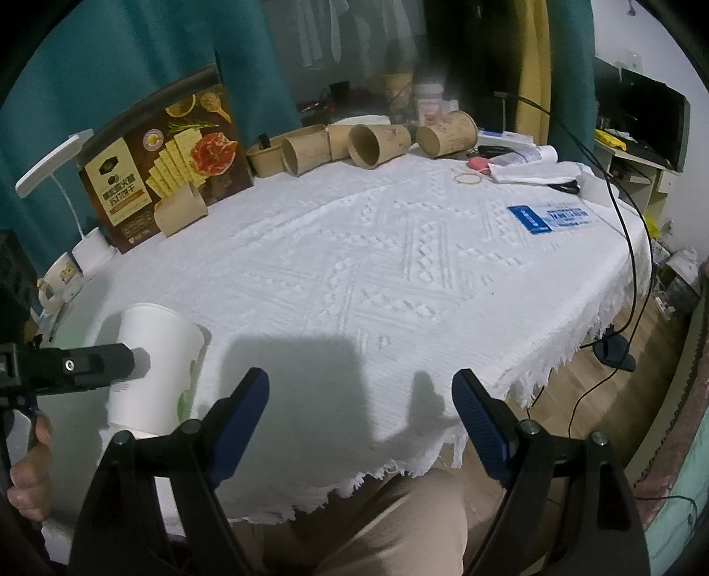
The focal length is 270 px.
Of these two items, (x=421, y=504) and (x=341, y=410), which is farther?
(x=421, y=504)

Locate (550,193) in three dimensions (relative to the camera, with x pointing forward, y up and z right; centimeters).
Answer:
(26.8, 13.3, 24.7)

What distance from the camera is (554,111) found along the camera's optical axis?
563mm

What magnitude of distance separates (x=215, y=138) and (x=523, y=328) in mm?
512

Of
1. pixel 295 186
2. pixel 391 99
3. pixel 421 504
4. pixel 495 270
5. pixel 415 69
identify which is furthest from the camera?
pixel 415 69

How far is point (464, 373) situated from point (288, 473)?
0.355 ft

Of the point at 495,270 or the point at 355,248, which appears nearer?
the point at 495,270

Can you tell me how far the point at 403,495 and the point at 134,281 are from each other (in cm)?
47.7

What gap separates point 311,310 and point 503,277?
0.502ft

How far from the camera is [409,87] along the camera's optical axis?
0.454 metres

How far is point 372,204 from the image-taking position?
0.994ft

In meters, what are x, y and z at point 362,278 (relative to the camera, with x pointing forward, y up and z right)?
(0.219, 0.014, 0.003)

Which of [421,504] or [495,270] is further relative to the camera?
[421,504]

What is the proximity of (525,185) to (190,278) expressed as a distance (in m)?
0.435

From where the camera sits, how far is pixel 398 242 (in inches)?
9.63

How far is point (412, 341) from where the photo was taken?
0.171m

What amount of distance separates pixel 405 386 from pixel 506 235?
0.569 feet

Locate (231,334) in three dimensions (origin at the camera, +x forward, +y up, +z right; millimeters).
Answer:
(203, -31, -104)

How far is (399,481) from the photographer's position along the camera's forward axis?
0.921 ft

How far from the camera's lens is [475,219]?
9.83 inches

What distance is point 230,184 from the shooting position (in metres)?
0.433

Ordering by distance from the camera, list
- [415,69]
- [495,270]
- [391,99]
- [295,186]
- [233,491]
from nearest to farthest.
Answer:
[233,491] → [495,270] → [295,186] → [391,99] → [415,69]

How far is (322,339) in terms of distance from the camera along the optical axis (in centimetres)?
18.5
